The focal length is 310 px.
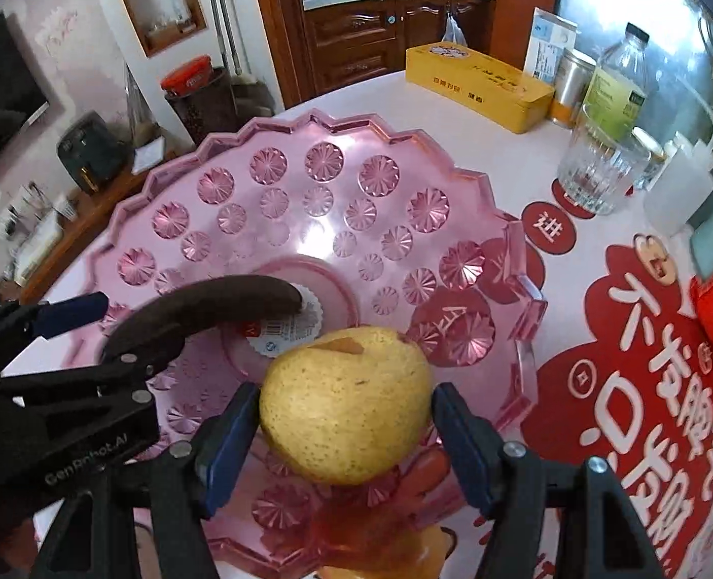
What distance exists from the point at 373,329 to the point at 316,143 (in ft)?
0.521

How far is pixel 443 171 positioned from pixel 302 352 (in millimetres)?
139

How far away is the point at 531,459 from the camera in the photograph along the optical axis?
2.53 inches

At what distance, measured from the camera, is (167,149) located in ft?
3.217

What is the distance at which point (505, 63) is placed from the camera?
1.001ft

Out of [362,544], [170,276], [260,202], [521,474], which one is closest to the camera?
[521,474]

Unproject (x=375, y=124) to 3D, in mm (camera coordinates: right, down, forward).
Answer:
(14, -114, 192)

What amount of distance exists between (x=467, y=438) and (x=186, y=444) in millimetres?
80

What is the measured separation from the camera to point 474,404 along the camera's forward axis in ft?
0.395

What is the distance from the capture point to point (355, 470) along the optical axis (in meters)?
0.086

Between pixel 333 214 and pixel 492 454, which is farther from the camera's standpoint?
pixel 333 214

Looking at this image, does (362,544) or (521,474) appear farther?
(362,544)

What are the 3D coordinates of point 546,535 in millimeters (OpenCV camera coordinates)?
(126, 156, 124)

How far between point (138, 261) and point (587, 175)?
1.292ft

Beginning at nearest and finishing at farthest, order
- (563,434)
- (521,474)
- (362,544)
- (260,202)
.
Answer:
1. (521,474)
2. (362,544)
3. (563,434)
4. (260,202)

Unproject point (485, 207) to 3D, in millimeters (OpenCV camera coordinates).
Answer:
(72, -46, 158)

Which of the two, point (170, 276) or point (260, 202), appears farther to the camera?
point (260, 202)

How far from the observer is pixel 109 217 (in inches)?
35.69

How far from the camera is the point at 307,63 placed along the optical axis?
86.1 centimetres

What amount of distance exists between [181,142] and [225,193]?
1315 millimetres

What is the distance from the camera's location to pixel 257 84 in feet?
3.281

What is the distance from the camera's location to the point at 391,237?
0.656ft

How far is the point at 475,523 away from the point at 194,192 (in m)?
0.296
